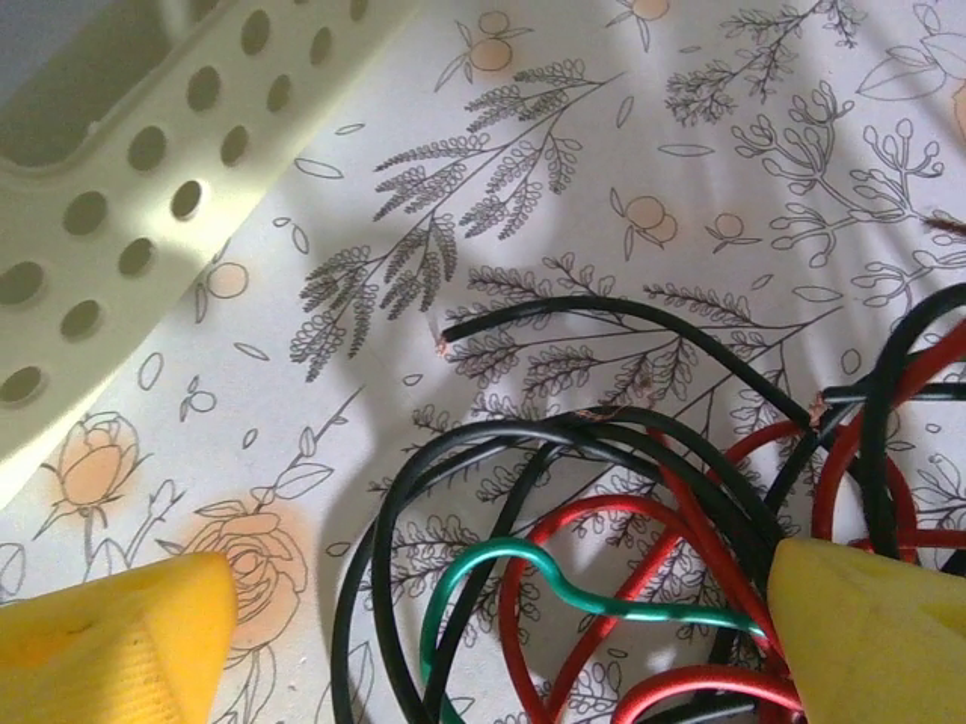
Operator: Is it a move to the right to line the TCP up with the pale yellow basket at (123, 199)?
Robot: no
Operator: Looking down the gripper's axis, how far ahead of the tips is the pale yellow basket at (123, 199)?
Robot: about 3.2 cm
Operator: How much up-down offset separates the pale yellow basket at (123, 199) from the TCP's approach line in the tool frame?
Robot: 5.4 cm up
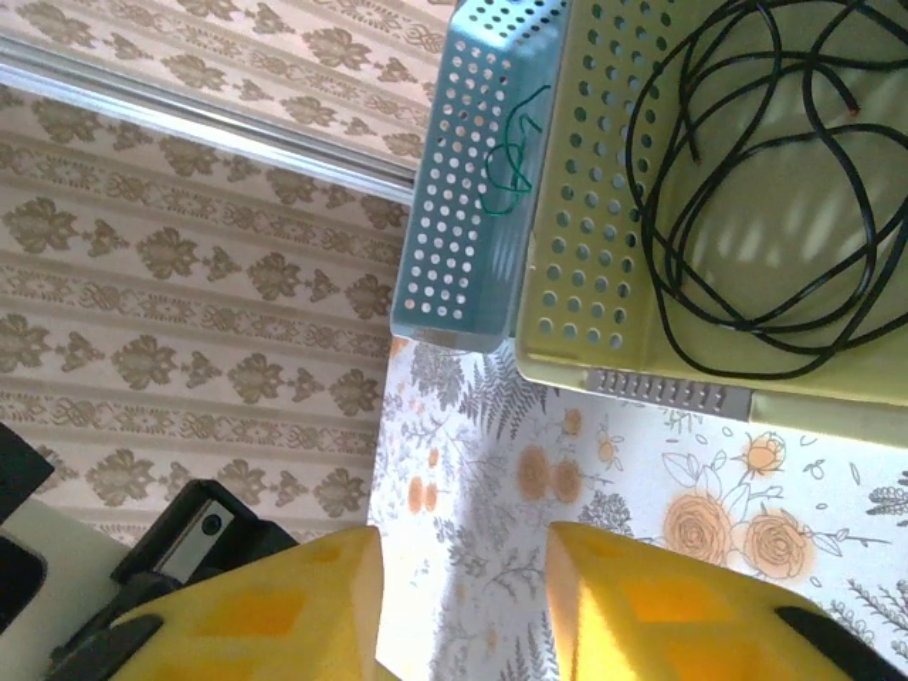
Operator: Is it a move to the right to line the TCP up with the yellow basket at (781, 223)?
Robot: yes
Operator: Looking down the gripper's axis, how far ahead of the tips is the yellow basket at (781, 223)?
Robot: about 18.5 cm
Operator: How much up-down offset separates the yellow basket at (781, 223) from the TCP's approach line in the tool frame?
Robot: 1.2 cm up
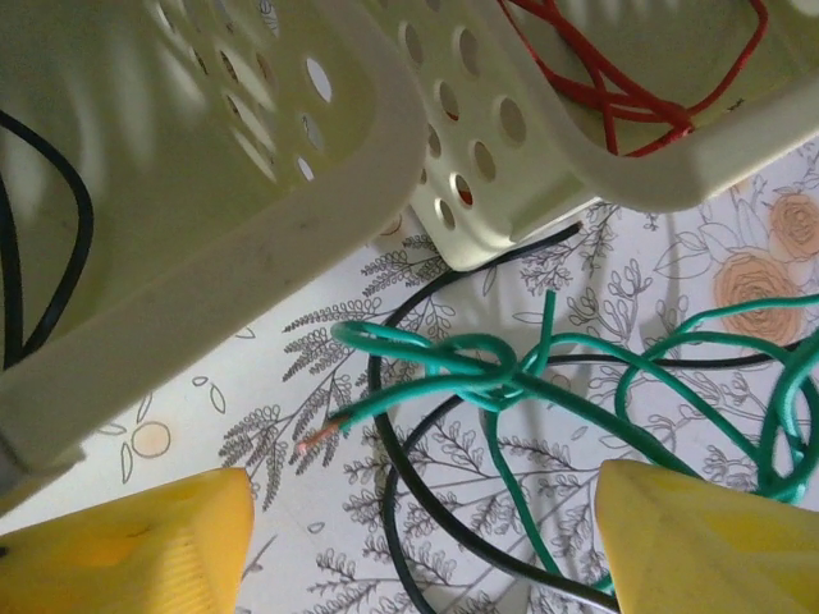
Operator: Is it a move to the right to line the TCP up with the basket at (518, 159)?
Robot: yes
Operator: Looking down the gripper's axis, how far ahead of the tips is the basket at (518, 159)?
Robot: about 2.6 cm
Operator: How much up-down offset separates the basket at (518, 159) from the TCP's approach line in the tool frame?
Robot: 5.6 cm up
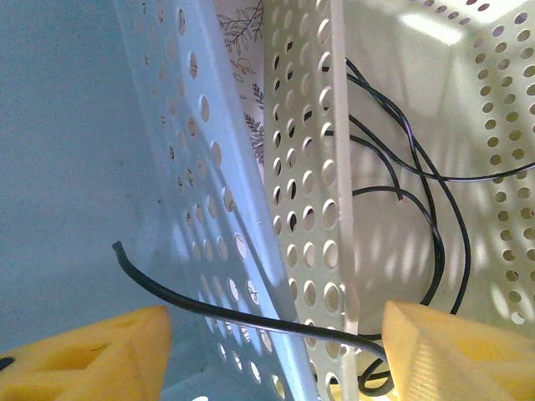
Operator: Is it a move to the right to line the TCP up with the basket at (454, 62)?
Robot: yes
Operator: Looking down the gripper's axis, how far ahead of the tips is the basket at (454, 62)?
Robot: about 24.0 cm
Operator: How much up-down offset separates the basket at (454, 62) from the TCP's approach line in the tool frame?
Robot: 5.8 cm up
